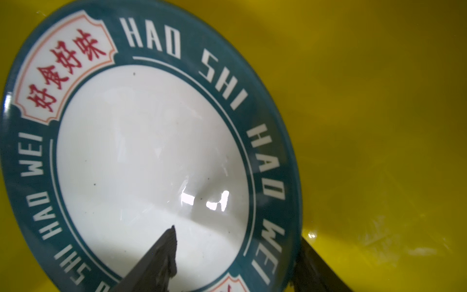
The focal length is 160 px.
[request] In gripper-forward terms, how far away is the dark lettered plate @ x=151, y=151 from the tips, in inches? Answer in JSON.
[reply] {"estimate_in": 1.2}
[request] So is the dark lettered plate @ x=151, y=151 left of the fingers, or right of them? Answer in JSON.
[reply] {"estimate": "left"}
